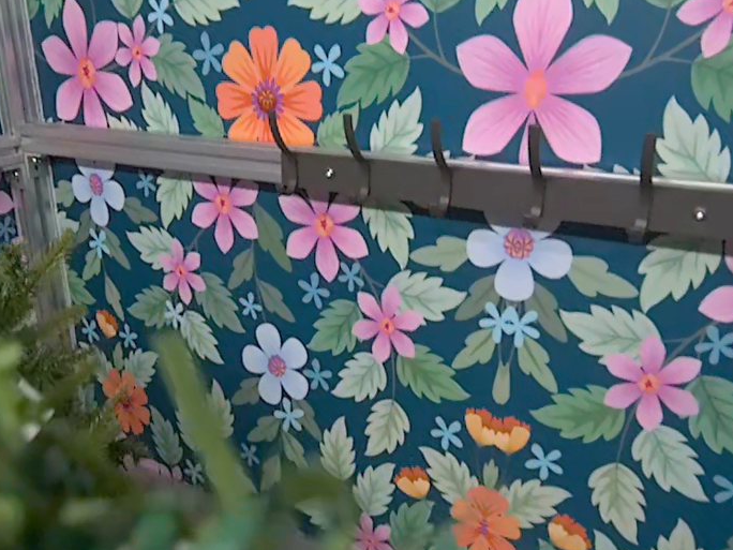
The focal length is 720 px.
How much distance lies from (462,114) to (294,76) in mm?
163

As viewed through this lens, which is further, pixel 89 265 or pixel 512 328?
pixel 89 265

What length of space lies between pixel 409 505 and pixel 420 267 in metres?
0.243

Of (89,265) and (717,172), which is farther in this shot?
(89,265)

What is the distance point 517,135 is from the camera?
613 mm

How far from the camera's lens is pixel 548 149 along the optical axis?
606 millimetres

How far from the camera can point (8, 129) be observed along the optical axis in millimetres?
846

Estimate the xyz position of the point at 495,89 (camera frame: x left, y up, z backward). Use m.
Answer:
(-0.096, 0.131, -0.612)

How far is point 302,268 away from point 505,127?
0.778 ft

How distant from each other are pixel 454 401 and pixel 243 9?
395mm

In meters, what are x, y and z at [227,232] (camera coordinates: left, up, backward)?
(0.151, 0.041, -0.774)

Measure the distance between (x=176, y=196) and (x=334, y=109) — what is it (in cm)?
22.1

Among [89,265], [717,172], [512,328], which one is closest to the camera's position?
[717,172]

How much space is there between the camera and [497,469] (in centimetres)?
69.6

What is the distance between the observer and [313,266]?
735mm

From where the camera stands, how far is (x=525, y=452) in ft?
2.229

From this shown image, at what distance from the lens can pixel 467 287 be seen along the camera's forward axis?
0.668 meters

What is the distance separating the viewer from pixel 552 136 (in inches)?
23.73

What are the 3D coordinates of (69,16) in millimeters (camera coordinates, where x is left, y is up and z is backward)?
(329, 261, -794)

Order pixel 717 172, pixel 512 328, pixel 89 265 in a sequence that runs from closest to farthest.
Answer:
pixel 717 172 < pixel 512 328 < pixel 89 265

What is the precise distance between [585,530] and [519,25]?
16.04 inches

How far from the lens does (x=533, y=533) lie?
69.5 cm
